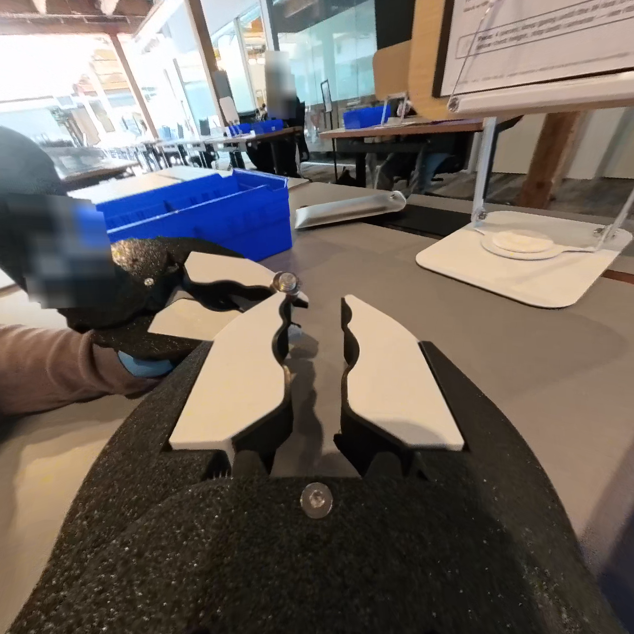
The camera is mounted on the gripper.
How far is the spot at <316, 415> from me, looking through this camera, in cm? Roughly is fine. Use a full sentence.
Looking through the camera, the spot at <316, 415> is about 20 centimetres away.
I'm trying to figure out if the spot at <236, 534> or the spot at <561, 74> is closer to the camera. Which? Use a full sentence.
Of the two, the spot at <236, 534> and the spot at <561, 74>, the one nearest the camera is the spot at <236, 534>.
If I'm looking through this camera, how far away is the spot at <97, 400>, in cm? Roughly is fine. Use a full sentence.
From the viewpoint of this photo, the spot at <97, 400> is 24 centimetres away.
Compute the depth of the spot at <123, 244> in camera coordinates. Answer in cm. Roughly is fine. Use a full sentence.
Relative to the camera, the spot at <123, 244> sits at a depth of 19 centimetres.
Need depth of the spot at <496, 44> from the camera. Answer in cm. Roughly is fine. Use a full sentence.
The camera is separated from the spot at <496, 44> by 26 centimetres.
